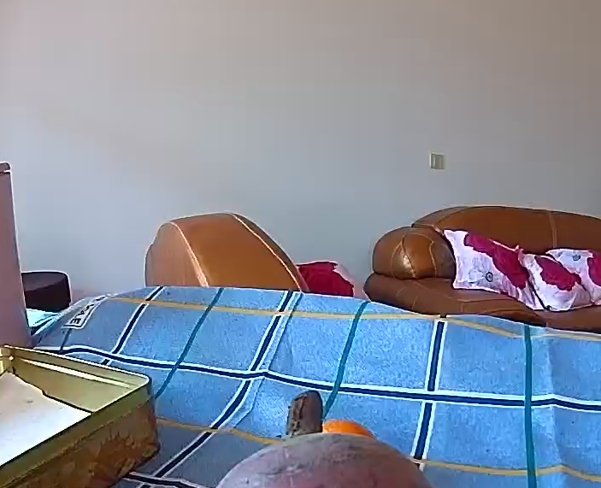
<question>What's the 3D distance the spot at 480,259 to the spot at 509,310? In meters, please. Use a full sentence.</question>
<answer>Between the spot at 480,259 and the spot at 509,310, the distance is 0.33 m.</answer>
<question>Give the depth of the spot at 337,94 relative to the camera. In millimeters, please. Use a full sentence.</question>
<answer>From where the picture was taken, the spot at 337,94 is about 2785 mm away.</answer>
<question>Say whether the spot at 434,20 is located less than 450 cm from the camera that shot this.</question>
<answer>Yes</answer>
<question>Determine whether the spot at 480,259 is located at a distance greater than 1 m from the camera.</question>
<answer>Yes</answer>
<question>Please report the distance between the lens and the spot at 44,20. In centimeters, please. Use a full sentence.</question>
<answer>The z-distance from the camera to the spot at 44,20 is 227 cm.</answer>
